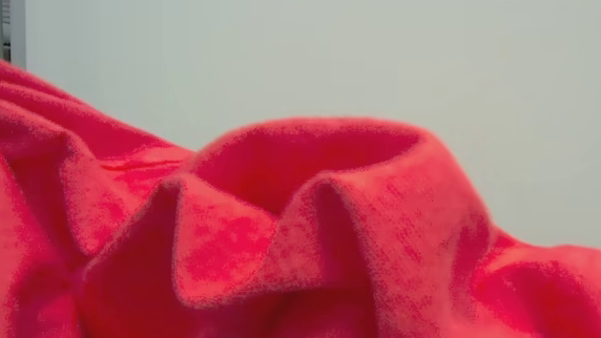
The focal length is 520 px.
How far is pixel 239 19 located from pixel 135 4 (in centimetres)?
13.3

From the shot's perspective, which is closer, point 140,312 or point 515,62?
point 140,312

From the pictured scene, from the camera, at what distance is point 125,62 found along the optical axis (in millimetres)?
672

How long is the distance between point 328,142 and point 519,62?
0.477 m

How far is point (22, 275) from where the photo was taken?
109mm

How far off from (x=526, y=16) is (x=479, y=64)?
0.204 feet

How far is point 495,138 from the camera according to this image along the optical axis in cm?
52.8

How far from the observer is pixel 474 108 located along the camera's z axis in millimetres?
530

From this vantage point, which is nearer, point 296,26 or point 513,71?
point 513,71

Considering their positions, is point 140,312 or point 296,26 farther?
point 296,26

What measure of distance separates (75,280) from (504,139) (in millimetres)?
489

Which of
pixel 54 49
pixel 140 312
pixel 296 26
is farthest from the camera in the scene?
pixel 54 49

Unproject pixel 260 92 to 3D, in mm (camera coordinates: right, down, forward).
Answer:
(-44, -85, 614)

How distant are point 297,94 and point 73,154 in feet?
1.576

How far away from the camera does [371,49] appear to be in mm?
557

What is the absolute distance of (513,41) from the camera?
0.505m

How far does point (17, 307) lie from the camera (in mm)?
106

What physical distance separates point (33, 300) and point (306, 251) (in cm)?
6.6

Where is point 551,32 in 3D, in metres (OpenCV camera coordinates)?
(0.244, -0.134, 0.492)

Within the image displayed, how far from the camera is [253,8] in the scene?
0.596 meters

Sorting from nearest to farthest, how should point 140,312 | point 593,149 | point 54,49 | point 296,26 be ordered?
point 140,312
point 593,149
point 296,26
point 54,49

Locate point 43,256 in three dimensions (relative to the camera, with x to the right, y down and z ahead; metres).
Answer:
(-0.054, 0.019, 0.114)

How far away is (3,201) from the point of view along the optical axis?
0.116 metres
